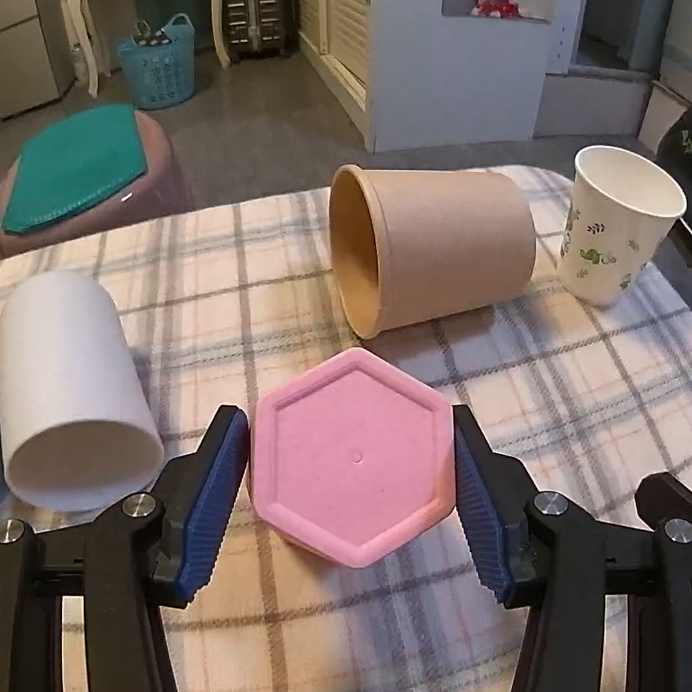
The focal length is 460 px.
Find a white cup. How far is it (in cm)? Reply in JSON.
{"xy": [627, 224], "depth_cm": 20.8}
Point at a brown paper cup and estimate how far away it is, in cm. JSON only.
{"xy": [419, 245], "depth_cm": 19.6}
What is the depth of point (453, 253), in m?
0.204
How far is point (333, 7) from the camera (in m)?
1.530
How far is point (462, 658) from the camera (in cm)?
13.6
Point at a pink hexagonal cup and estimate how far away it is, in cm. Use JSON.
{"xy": [352, 447], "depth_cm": 10.0}
